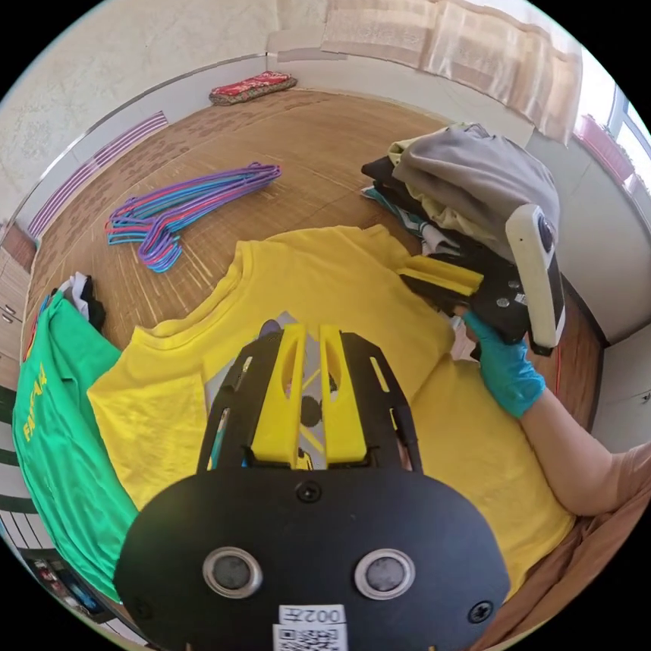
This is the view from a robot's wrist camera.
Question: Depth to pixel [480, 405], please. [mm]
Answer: 268

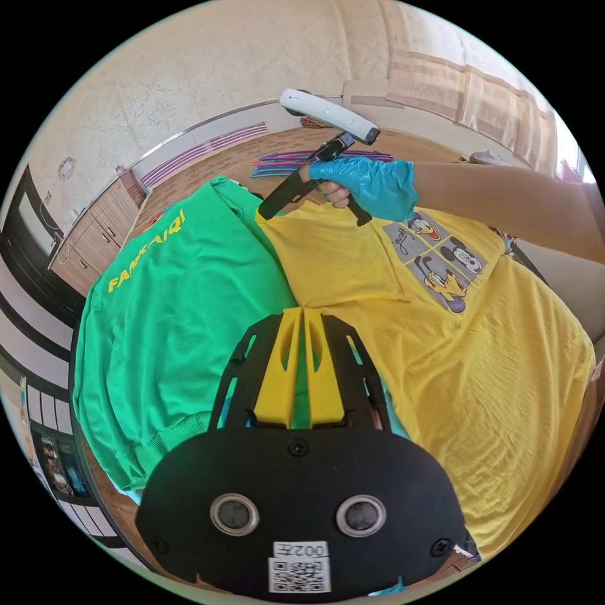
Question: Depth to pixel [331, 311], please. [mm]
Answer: 229

